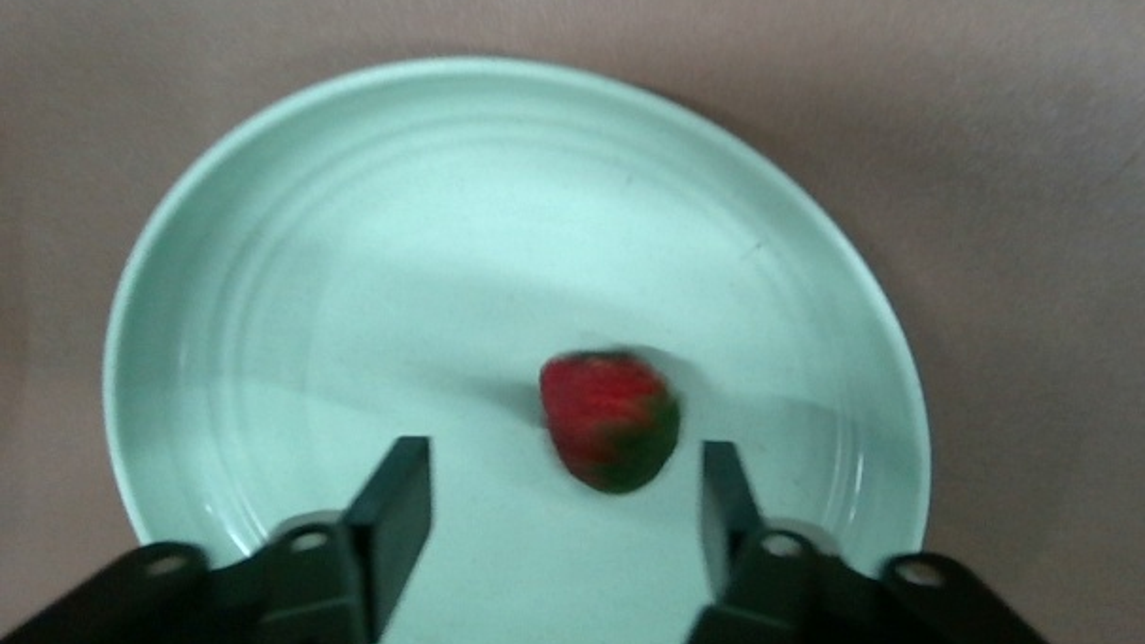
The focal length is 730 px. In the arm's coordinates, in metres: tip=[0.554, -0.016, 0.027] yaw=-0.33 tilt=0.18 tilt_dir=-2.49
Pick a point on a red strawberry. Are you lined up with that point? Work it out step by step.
Red strawberry: at (611, 406)
Spot straight below the gripper: (574, 467)
Error right in the image: about 0.009 m
Error up in the image: about 0.016 m
Image right, in the arm's axes = (cos(yaw), sin(yaw)) = (cos(-0.33), sin(-0.33)) = (0.946, -0.324)
Image up, in the arm's axes = (-sin(yaw), cos(yaw)) = (0.324, 0.946)
Move = error right * image right + error up * image up = 0.009 * (0.946, -0.324) + 0.016 * (0.324, 0.946) = (0.014, 0.012) m
Target = tip + move = (0.554, -0.016) + (0.014, 0.012) = (0.568, -0.004) m
Length of the move = sqrt(0.014^2 + 0.012^2) = 0.018 m
Lined up (within 0.02 m)? 0.018 < 0.02, so yes
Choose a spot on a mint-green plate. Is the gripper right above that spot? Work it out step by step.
Mint-green plate: at (367, 269)
Spot straight below the gripper: (574, 467)
Error right in the image: about -0.053 m
Error up in the image: about 0.045 m
Image right, in the arm's axes = (cos(yaw), sin(yaw)) = (cos(-0.33), sin(-0.33)) = (0.946, -0.324)
Image up, in the arm's axes = (-sin(yaw), cos(yaw)) = (0.324, 0.946)
Move = error right * image right + error up * image up = -0.053 * (0.946, -0.324) + 0.045 * (0.324, 0.946) = (-0.036, 0.060) m
Target = tip + move = (0.554, -0.016) + (-0.036, 0.060) = (0.518, 0.044) m
Length of the move = sqrt((-0.036)^2 + 0.060^2) = 0.070 m
Lined up (within 0.02 m)? 0.070 >= 0.02, so no
